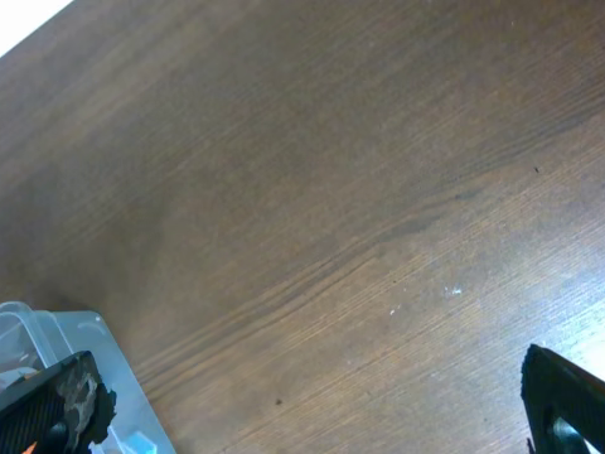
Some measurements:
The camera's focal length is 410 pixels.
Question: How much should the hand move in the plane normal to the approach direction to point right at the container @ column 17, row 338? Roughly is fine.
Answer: Left: 23 cm and down: 15 cm

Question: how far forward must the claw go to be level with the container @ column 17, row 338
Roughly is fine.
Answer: About 19 cm

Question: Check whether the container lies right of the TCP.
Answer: No

